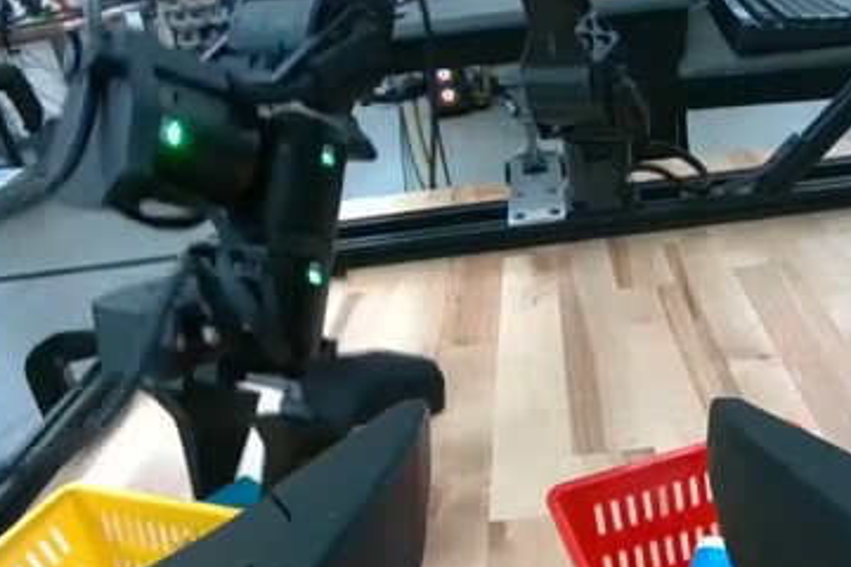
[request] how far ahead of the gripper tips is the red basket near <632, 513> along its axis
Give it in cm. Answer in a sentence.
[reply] The approach-axis offset between the TCP and the red basket near <632, 513> is 16.3 cm.
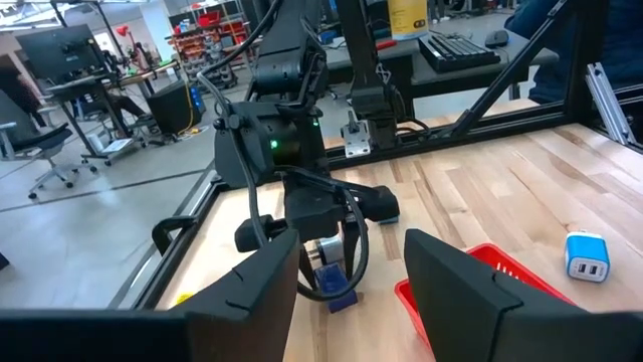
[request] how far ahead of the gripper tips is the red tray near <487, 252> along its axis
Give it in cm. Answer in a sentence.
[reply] The approach-axis offset between the TCP and the red tray near <487, 252> is 18.0 cm.
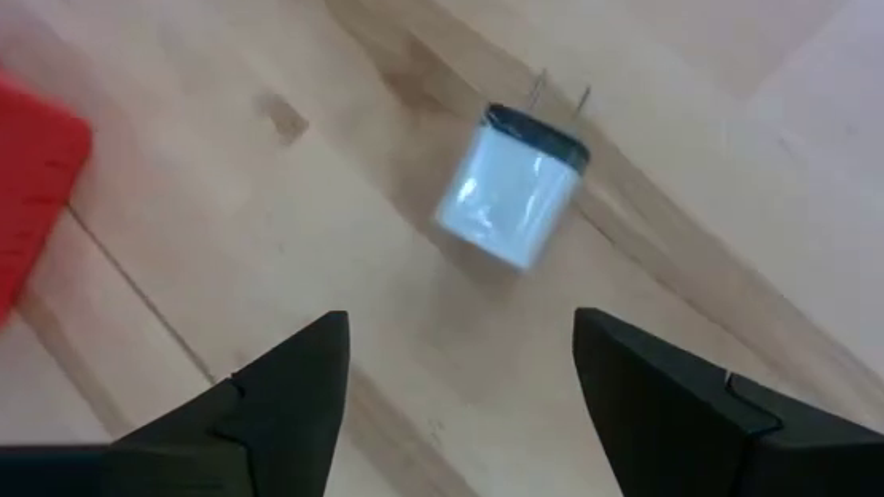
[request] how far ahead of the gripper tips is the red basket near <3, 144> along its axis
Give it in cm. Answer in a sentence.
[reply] The approach-axis offset between the TCP and the red basket near <3, 144> is 6.3 cm.
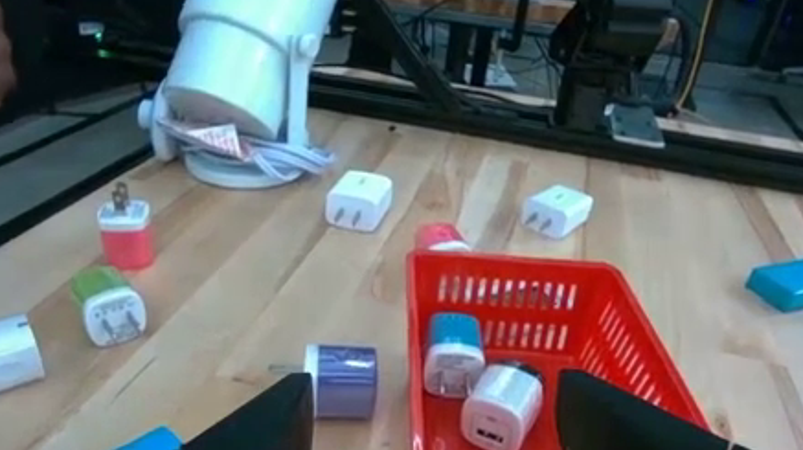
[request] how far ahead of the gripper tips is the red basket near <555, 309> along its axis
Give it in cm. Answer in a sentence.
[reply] The approach-axis offset between the TCP and the red basket near <555, 309> is 21.0 cm.
